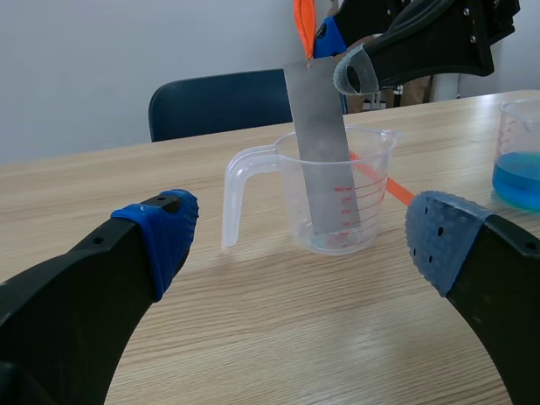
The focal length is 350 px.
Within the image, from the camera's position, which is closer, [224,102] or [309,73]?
[309,73]

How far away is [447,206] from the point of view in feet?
0.325

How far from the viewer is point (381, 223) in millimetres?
318

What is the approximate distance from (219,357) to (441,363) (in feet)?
0.408

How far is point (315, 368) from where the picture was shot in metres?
0.188

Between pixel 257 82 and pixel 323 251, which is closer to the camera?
pixel 323 251

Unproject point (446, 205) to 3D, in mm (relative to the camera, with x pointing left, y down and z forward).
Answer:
(-51, 1, 99)

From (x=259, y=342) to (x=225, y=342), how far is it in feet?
0.067

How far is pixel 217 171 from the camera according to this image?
0.470m

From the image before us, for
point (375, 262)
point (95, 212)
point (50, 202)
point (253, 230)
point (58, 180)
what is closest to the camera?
point (375, 262)

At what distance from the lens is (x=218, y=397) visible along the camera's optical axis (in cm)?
17.6

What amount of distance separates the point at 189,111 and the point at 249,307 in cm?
57.9

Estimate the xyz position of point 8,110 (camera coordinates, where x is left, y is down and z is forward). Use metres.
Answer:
(0.590, -0.207, 0.771)

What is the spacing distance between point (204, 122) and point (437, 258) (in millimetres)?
677

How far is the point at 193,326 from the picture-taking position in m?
0.222

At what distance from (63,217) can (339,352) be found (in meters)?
0.331

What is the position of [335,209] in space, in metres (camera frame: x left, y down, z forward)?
(-0.047, 0.005, 0.249)

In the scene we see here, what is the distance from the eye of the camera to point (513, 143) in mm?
311

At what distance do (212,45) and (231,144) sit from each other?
436 mm

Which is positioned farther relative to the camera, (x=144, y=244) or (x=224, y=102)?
(x=224, y=102)

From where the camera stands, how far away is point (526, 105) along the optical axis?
32.3 cm

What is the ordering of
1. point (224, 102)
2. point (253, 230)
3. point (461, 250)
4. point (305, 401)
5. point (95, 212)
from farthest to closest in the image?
point (224, 102) → point (95, 212) → point (253, 230) → point (305, 401) → point (461, 250)

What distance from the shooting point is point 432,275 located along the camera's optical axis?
110 millimetres
